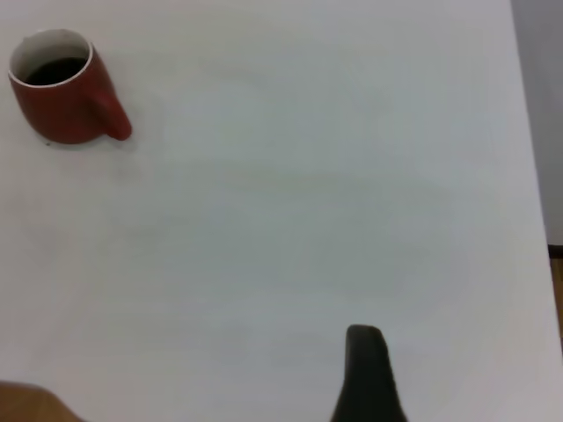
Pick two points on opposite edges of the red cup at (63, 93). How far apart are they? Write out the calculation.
Physical size: about 9.4 cm
Opposite edges: (22, 112), (108, 74)
Apparent size = sqrt((108 - 22)^2 + (112 - 74)^2) = 94 px
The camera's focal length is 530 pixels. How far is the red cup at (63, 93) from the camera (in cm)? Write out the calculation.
Depth = focal length * physical size / apparent size = 530 * 9.4 / 94 = 53.0 cm
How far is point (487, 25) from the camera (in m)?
0.69
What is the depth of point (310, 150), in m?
0.59
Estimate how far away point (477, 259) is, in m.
0.53
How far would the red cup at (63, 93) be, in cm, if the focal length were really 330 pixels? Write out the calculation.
Depth = focal length * physical size / apparent size = 330 * 9.4 / 94 = 33.0 cm
